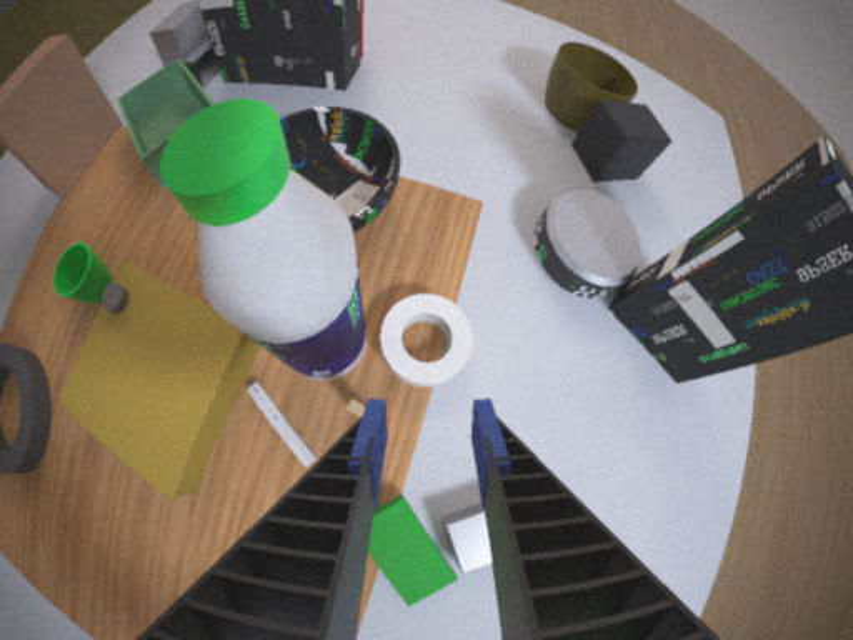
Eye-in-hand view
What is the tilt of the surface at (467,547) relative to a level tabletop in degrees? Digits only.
0
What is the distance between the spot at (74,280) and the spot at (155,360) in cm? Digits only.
13.5
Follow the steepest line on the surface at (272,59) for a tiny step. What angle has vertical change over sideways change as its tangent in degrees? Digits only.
90
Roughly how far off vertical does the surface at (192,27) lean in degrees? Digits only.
0
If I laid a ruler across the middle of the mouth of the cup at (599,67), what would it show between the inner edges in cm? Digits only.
8.5
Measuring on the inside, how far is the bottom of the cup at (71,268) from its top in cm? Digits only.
3.4
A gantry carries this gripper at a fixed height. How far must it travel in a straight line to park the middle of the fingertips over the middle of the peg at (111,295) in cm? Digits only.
21.6
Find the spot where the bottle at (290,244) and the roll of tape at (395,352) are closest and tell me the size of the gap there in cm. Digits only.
1.0
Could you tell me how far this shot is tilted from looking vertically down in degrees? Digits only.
18
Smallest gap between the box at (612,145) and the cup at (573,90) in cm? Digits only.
0.5
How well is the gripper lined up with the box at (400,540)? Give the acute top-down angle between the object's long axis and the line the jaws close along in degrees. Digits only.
59
